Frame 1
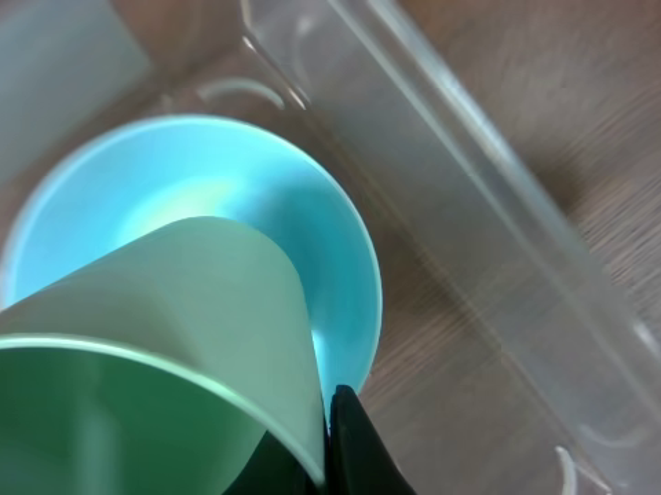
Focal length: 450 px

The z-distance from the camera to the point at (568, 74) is 21.9 cm.
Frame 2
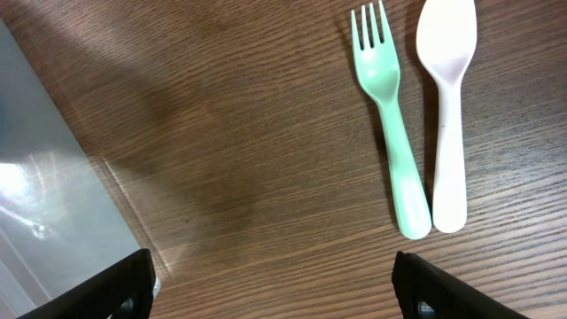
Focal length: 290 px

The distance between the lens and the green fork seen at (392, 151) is 18.7 cm.
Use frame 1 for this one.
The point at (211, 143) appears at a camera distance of 16.1 cm.
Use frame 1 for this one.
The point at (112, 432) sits 12.2 cm from the camera.
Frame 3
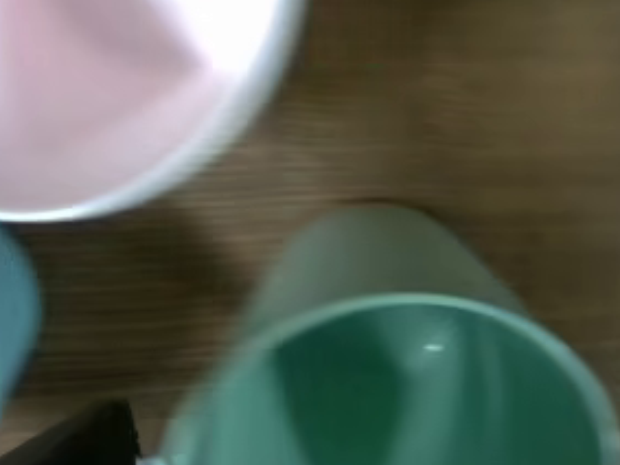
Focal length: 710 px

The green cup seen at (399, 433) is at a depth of 18.7 cm.
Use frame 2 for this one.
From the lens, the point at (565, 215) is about 19.7 cm away.
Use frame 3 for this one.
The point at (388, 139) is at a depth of 19.1 cm.
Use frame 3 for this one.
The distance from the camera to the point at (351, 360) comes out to 20.7 cm.
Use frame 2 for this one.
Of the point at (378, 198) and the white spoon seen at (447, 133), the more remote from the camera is the point at (378, 198).
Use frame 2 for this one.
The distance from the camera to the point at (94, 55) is 19.7 cm.
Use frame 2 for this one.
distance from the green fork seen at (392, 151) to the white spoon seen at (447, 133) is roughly 3.5 cm
